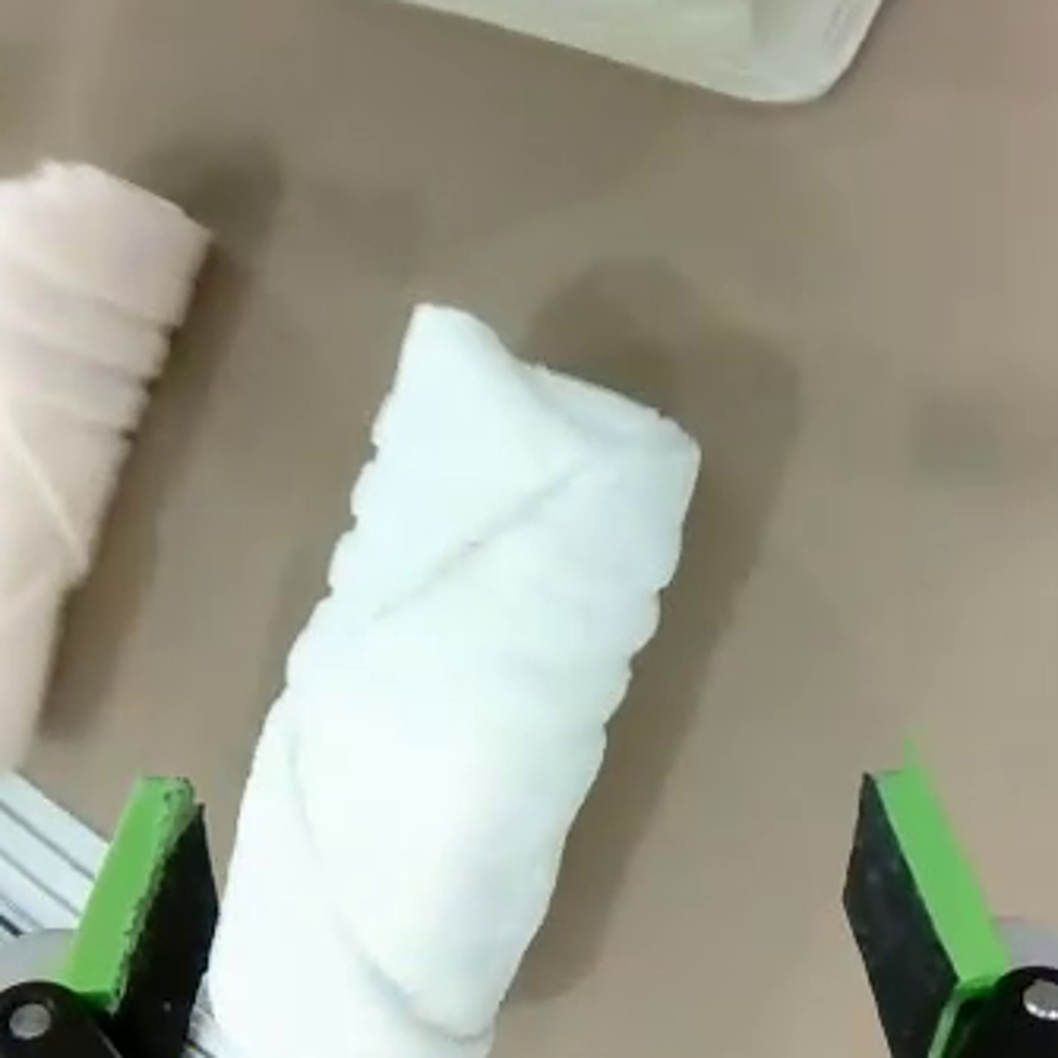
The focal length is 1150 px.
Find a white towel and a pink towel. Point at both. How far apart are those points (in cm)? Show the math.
White towel: at (434, 734), depth: about 26.8 cm
Pink towel: at (77, 266), depth: about 31.9 cm
Difference across the image: about 17.1 cm
Depth difference = 31.9 - 26.8 = 5.1 cm
Distance = sqrt(difference across the image^2 + depth difference^2) = sqrt(17.1^2 + 5.1^2) = 17.8 cm
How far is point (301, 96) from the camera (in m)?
0.36
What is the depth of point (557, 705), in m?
0.27
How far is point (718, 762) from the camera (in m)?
0.32
